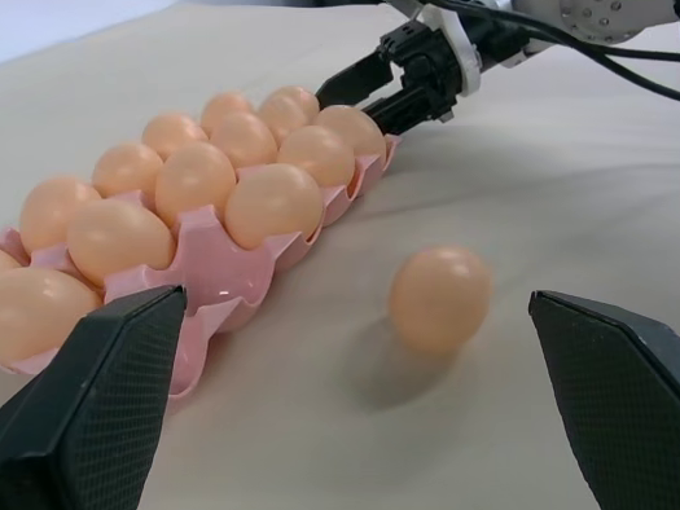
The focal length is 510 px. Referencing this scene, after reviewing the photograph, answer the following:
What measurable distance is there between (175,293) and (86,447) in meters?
0.04

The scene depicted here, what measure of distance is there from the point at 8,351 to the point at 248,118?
0.16m

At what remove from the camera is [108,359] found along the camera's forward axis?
0.07 m

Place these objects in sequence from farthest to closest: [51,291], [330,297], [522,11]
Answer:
[522,11]
[330,297]
[51,291]

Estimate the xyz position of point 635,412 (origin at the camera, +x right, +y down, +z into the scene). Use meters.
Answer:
(0.041, 0.022, 0.070)

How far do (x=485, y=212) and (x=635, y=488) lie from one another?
216 millimetres

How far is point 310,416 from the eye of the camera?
171 mm

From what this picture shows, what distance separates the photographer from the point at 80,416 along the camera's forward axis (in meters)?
0.06

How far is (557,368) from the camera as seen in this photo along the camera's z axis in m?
0.09

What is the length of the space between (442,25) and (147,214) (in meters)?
0.19

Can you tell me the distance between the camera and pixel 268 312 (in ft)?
0.71

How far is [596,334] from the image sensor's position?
0.08 meters

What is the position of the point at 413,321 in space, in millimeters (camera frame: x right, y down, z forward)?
(25, 23, 178)

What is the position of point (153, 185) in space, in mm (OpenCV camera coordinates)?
(-87, -32, 236)

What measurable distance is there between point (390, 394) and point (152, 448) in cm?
10.7

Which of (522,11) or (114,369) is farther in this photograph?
(522,11)

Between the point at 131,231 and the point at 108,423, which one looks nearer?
the point at 108,423

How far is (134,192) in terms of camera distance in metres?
0.23

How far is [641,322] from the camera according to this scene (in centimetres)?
7.7

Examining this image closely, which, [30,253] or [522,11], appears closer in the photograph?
[30,253]

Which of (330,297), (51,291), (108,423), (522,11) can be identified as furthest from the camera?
(522,11)

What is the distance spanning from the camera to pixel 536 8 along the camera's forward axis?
29.0 cm

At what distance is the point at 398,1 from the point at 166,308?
0.838 ft
